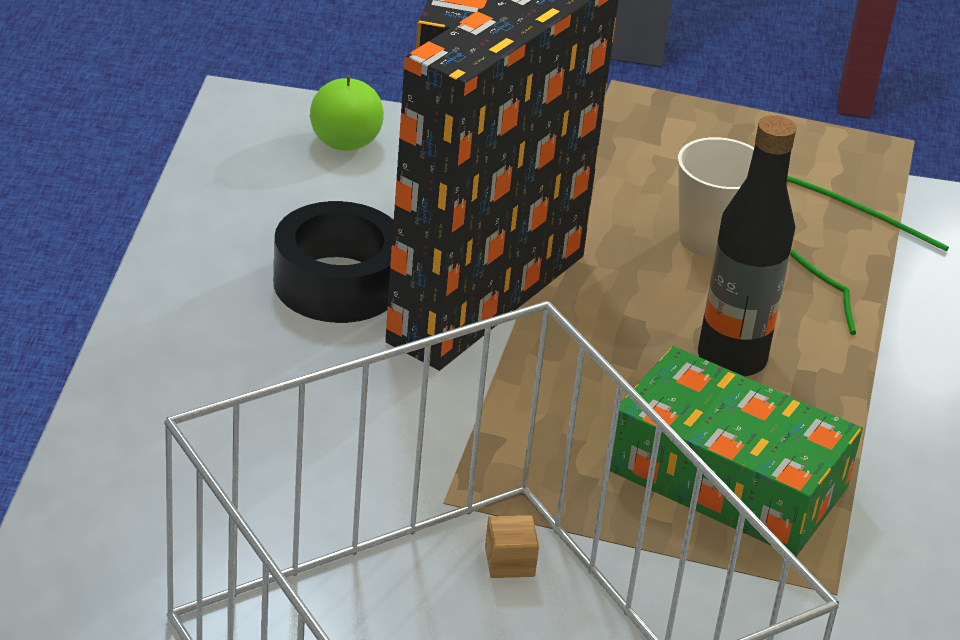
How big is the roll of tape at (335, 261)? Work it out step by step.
Real span ≈ 9.7 cm
Edge pixels: (274, 257), (389, 265)
Span in the image = sqrt((389 - 274)^2 + (265 - 257)^2) = 115 px
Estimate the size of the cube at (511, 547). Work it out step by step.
Real span ≈ 4.4 cm
Edge pixels: (511, 516), (512, 576)
Span in the image = sqrt((512 - 511)^2 + (576 - 516)^2) = 60 px
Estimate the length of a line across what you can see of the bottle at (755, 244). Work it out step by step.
Real span ≈ 5.9 cm
Edge pixels: (718, 237), (790, 251)
Span in the image = sqrt((790 - 718)^2 + (251 - 237)^2) = 73 px
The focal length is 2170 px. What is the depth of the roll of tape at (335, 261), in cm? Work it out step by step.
Distance = focal length * real span / span in the image = 2170 * 9.7 / 115 = 183.0 cm
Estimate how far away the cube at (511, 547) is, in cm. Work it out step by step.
Distance = focal length * real span / span in the image = 2170 * 4.4 / 60 = 159.1 cm
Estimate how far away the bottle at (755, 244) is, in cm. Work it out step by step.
Distance = focal length * real span / span in the image = 2170 * 5.9 / 73 = 175.4 cm
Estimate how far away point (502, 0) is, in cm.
172.1
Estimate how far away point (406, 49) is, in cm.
383.5
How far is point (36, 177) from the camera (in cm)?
343.6
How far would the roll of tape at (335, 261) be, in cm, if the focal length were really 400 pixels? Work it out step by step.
Distance = focal length * real span / span in the image = 400 * 9.7 / 115 = 33.7 cm
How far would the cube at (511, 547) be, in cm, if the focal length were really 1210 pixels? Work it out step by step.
Distance = focal length * real span / span in the image = 1210 * 4.4 / 60 = 88.7 cm
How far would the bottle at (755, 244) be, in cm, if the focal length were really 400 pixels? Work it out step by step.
Distance = focal length * real span / span in the image = 400 * 5.9 / 73 = 32.3 cm
